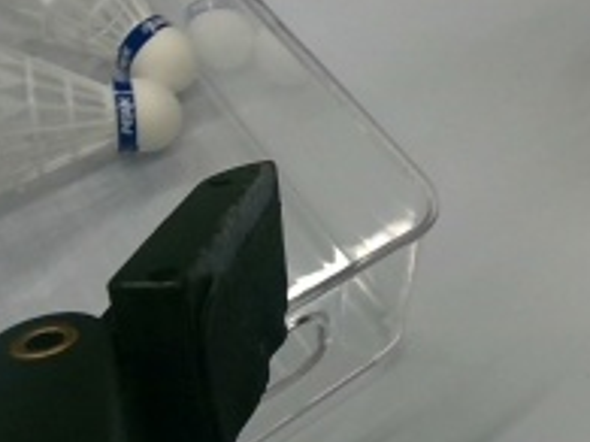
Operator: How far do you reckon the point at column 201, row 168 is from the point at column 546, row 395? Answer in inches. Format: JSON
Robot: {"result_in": 5.8}
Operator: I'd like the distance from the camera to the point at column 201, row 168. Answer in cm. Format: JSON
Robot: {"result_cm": 25.7}
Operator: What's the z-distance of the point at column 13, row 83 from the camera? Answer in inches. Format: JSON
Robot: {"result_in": 8.7}
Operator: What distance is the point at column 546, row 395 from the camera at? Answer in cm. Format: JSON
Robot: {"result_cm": 20.0}
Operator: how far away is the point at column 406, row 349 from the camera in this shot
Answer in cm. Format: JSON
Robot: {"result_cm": 21.3}
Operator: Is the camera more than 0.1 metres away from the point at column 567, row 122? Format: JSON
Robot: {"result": true}
